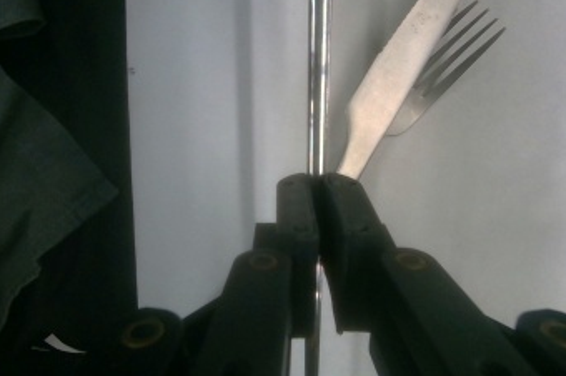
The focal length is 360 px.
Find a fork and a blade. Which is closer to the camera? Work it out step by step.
Fork: pixel (430, 87), depth ≈ 16.7 cm
Blade: pixel (392, 75), depth ≈ 14.7 cm
Comparison: 14.7 < 16.7
Closer: blade
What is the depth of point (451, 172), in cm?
17.3
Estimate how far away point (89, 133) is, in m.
0.206
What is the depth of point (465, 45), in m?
0.167
